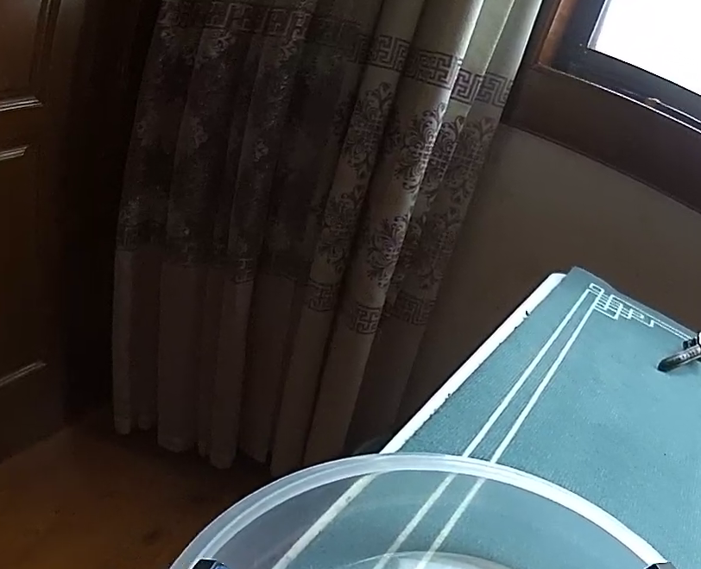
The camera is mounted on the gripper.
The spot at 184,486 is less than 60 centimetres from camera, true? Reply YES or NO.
NO
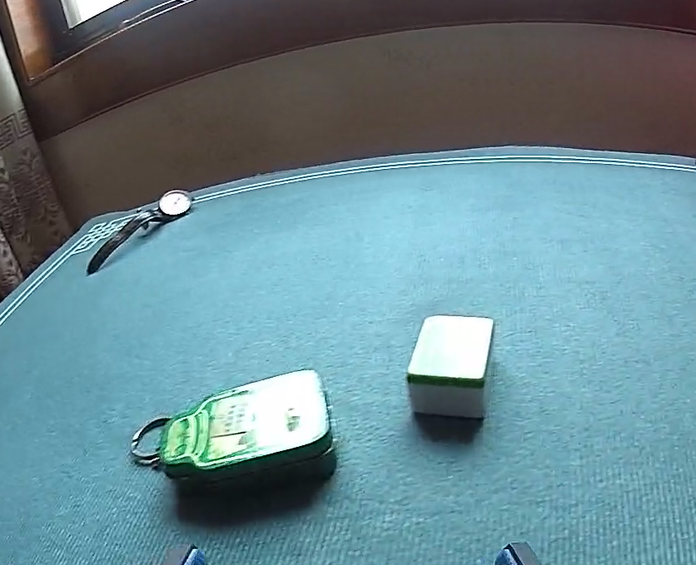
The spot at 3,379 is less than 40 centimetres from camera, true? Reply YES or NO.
YES
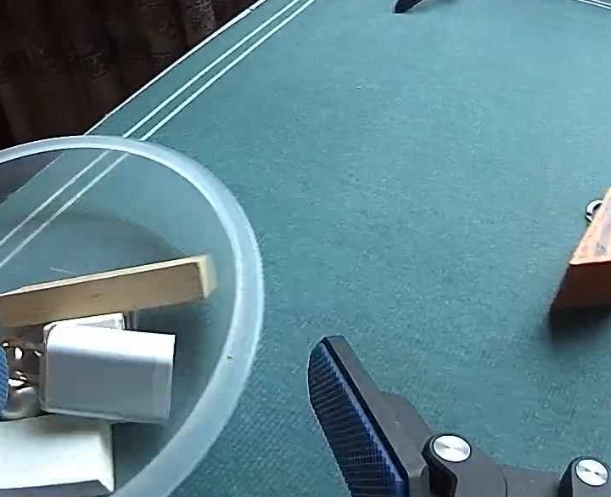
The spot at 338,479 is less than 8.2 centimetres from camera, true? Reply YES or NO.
NO
